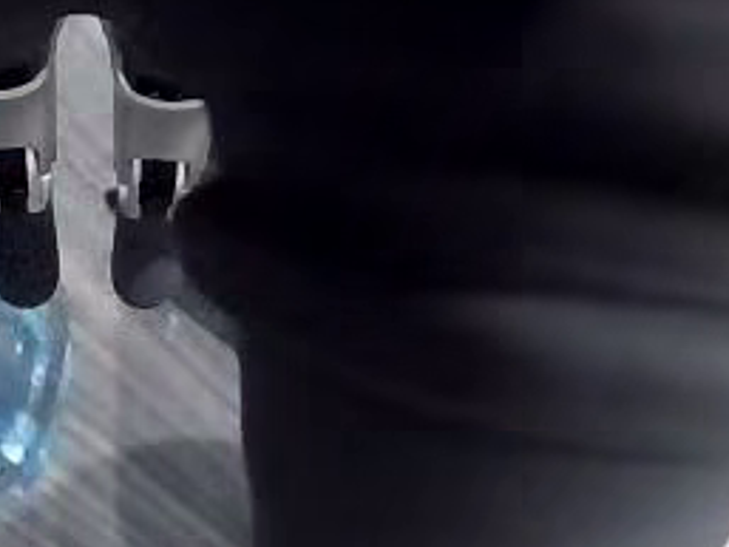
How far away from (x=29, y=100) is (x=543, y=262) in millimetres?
92

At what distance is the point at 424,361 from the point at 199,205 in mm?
23

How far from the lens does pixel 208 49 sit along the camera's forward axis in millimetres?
62

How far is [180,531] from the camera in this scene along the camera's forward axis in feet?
2.486

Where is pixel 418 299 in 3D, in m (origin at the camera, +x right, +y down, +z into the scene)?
(0.004, 0.002, 0.063)

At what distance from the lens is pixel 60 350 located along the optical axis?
0.425m

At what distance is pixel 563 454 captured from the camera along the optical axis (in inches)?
2.53

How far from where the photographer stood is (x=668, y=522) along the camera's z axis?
0.230ft

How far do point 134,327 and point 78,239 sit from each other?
94 millimetres

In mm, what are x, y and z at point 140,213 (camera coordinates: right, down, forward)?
(-35, -10, 134)

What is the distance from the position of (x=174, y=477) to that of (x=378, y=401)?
74.0 centimetres

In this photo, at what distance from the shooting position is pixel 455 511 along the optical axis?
0.220ft

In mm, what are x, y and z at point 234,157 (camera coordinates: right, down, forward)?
(-10, -9, 67)

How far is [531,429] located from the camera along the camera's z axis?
0.063m

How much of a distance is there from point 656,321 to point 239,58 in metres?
0.033

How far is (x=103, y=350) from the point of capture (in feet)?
2.372

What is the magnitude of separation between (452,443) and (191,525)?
75.6 cm

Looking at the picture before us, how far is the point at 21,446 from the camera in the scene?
0.402 m
